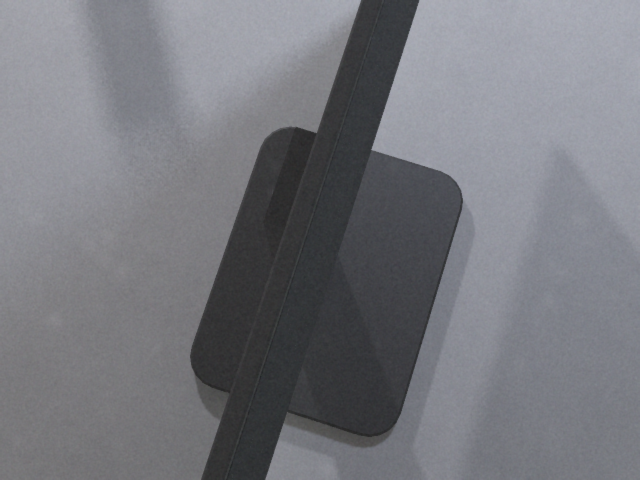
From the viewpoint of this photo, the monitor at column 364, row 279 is eight hundred eight millimetres away.
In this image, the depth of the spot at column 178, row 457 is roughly seven hundred ninety millimetres.
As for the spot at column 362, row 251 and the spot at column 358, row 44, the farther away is the spot at column 362, row 251.
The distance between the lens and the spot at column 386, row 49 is five hundred thirty-five millimetres.
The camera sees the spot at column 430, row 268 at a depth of eight hundred ten millimetres.
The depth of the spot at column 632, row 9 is eight hundred sixty-six millimetres.
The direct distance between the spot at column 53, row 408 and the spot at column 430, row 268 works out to three hundred fourteen millimetres.
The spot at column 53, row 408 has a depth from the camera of seven hundred ninety-seven millimetres.
